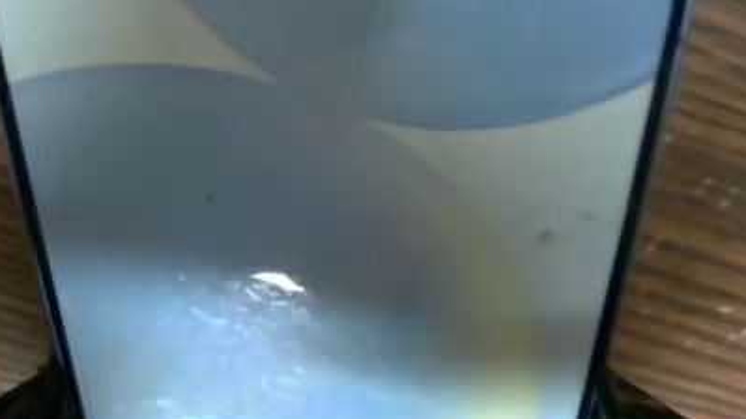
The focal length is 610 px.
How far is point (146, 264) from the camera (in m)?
0.07
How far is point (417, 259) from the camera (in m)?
0.07
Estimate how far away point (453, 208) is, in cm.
7.0
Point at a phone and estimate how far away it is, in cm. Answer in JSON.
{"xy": [333, 98], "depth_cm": 6.5}
